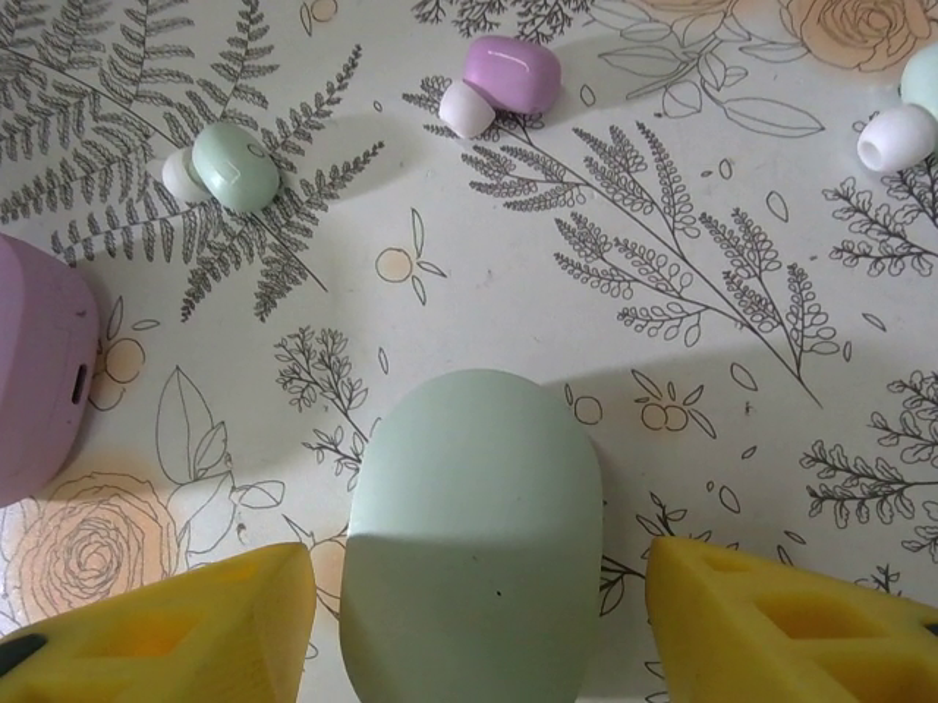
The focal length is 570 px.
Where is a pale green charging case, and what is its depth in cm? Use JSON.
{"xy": [477, 542], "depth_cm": 8.2}
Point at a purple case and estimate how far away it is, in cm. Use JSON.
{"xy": [37, 366], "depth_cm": 11.3}
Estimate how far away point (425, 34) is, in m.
0.14
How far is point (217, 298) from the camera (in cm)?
13.1
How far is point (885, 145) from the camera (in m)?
0.11
